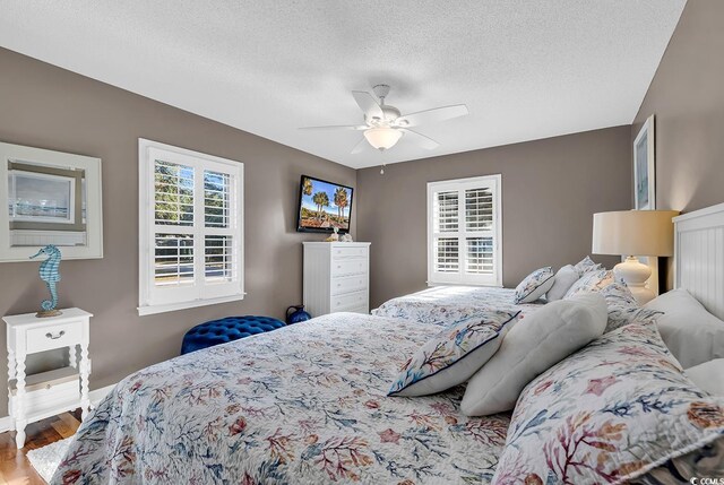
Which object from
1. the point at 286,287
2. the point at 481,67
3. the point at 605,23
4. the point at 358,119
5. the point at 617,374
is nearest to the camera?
the point at 617,374

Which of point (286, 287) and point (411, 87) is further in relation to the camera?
point (286, 287)

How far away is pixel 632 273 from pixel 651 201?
93 cm

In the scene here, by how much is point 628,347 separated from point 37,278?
11.1ft

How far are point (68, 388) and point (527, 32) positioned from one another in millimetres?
3834

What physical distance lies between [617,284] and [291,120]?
3.14 meters

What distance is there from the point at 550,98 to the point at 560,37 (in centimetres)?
101

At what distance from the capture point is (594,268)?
3.18m

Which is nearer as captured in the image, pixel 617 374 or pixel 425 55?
pixel 617 374

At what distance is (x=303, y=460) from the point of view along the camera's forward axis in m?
0.92

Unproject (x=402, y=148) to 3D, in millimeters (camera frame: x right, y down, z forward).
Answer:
(535, -1250, 4672)

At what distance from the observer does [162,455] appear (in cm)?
116

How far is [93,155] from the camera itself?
9.16 feet

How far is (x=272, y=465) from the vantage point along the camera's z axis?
3.06 ft

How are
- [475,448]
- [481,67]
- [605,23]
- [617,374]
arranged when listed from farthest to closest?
[481,67] > [605,23] > [475,448] > [617,374]

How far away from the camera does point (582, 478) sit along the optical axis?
560mm

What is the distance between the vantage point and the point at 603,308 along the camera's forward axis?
44.1 inches

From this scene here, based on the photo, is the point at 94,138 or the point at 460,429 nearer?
the point at 460,429

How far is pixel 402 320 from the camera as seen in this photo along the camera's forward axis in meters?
2.54

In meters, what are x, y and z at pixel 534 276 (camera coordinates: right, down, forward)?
(1.59, 0.31, 3.24)

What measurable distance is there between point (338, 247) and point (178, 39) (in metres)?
2.92

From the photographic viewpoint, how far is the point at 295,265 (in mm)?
4719

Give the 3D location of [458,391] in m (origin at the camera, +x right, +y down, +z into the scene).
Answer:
(0.36, 0.55, 1.30)
